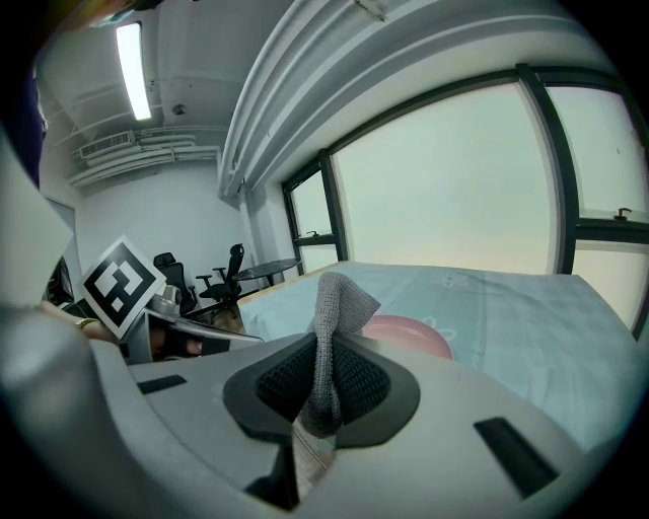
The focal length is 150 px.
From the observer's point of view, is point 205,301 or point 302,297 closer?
point 302,297

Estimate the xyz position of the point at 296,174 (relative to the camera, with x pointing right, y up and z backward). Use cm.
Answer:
(-34.5, 103.8, -178.5)

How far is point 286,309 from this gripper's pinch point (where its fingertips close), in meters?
0.468

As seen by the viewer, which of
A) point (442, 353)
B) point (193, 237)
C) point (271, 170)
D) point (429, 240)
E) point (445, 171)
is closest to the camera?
point (442, 353)

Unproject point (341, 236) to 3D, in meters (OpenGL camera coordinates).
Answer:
(0.167, 0.198, -1.470)

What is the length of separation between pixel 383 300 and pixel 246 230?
2.432m

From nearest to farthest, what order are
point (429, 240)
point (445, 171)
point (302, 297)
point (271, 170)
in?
point (302, 297) < point (445, 171) < point (429, 240) < point (271, 170)

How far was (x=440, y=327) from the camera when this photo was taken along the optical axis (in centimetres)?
29.7

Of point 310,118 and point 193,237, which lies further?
point 193,237

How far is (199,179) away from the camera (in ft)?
6.642

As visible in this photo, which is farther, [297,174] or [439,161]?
[297,174]

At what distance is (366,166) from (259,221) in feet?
6.075

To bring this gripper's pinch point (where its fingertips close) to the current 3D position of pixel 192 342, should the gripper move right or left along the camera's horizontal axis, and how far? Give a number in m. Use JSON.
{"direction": "left", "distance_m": 0.113}

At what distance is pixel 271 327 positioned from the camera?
425 mm

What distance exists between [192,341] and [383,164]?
132.6cm

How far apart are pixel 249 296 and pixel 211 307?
213.9 centimetres

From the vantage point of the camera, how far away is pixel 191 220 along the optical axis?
2.007 metres

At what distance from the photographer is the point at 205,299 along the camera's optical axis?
83.28 inches

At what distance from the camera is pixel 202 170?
203.1 centimetres

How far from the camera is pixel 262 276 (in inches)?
52.39

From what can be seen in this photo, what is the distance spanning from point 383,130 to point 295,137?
77.2 cm

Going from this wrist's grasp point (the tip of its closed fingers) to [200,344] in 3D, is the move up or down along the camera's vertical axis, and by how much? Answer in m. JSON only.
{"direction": "down", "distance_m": 0.027}

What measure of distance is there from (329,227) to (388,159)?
909 mm

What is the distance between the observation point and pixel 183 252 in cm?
193.8

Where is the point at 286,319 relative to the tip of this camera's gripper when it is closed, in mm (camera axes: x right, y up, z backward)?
(-114, -149, -359)

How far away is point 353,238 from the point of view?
145.2cm

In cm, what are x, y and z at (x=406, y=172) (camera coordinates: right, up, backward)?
(56.7, 58.2, -90.8)
